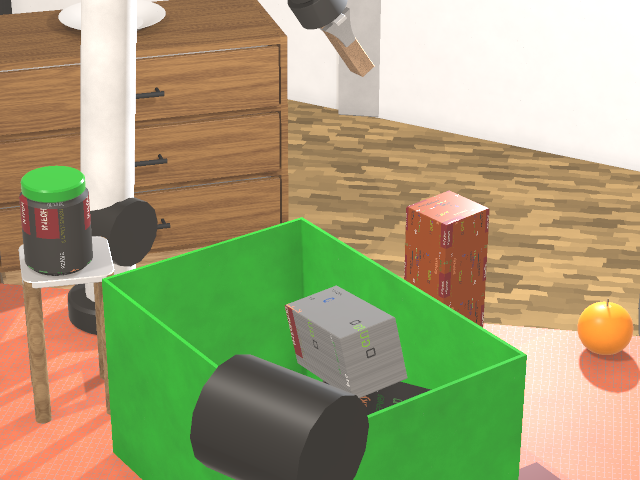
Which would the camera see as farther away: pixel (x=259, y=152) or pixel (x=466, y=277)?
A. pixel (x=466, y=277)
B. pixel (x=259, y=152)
B.
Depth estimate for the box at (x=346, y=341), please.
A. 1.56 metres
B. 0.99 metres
A.
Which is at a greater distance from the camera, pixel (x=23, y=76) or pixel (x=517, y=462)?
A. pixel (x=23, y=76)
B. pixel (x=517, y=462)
A.
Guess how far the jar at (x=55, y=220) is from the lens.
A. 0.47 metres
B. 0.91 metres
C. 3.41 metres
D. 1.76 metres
D.
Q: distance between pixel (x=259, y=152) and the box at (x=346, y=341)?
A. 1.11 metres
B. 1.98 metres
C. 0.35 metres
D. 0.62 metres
B.
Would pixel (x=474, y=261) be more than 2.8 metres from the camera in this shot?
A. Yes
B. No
B.
